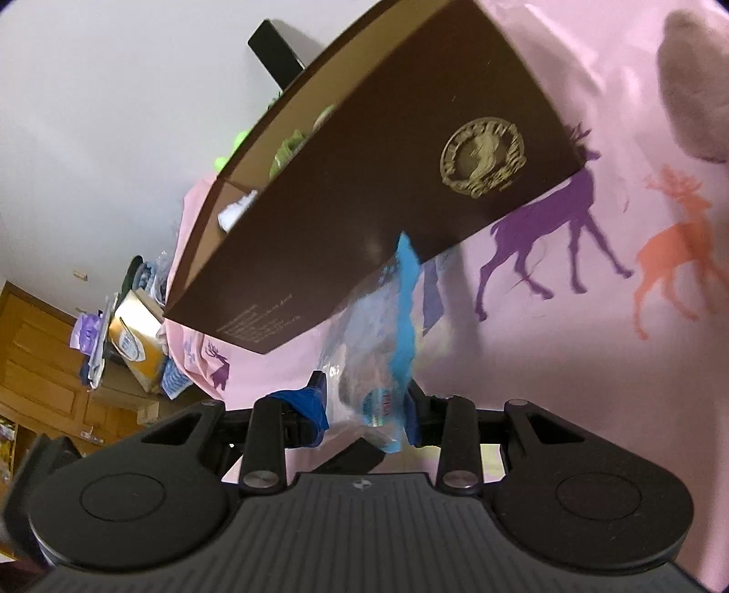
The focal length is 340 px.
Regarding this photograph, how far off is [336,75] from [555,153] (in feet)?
0.747

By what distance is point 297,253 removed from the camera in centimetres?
18.1

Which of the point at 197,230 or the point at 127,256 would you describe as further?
the point at 127,256

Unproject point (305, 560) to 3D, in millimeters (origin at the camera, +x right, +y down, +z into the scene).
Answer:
(-8, 38, 37)

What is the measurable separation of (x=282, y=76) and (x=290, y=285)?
0.497 m

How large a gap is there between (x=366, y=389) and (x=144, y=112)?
0.852 metres

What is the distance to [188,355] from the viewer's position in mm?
604

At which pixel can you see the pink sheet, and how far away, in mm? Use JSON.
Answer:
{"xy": [568, 365], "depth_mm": 115}

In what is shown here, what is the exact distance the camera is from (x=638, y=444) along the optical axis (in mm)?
81

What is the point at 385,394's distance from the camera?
11.9 cm

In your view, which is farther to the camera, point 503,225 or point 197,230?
point 197,230

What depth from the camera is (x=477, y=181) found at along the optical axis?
0.485ft

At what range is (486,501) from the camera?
0.051 m

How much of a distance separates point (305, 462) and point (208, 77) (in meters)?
0.720

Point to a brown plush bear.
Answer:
(693, 91)

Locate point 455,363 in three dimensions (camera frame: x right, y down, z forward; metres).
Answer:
(0.044, 0.032, 0.158)

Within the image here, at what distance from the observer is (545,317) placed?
132mm

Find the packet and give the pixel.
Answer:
[378, 347]

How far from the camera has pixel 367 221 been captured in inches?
6.53

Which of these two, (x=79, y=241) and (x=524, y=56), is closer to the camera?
(x=524, y=56)
